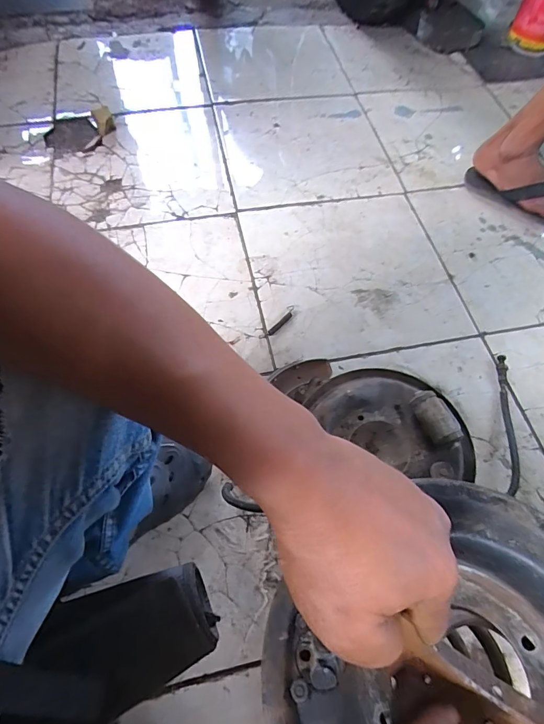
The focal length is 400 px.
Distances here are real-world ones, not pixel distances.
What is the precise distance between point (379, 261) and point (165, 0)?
0.860m

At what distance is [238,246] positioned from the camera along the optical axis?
0.844 m

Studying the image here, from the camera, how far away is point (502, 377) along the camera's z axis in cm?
71.0

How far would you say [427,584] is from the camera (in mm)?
172

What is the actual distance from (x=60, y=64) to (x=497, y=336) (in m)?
1.212

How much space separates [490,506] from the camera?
0.325 metres

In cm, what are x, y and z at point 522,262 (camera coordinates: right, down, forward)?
(52.3, -20.8, 83.9)

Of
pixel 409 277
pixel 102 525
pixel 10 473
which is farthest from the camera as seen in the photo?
pixel 409 277

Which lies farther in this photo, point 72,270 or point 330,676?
point 330,676

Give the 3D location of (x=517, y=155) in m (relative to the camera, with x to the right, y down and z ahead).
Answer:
(0.505, -0.425, 0.828)

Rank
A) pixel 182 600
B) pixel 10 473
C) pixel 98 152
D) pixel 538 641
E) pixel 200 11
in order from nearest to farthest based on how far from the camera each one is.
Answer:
pixel 10 473, pixel 538 641, pixel 182 600, pixel 98 152, pixel 200 11

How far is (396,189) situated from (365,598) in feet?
3.074

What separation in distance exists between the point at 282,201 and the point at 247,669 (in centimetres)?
84.3

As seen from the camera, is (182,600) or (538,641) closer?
(538,641)

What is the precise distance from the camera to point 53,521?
0.258 meters

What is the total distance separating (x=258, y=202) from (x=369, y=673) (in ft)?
2.759

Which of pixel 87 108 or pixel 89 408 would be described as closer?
pixel 89 408

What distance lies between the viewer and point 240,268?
82.0 cm

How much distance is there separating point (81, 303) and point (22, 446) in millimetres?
115

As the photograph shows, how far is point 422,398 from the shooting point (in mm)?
599

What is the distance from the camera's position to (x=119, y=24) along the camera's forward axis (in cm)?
107.3

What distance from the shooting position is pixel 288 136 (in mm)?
984

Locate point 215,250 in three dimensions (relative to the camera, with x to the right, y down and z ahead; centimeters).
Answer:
(-11.7, -23.2, 83.4)
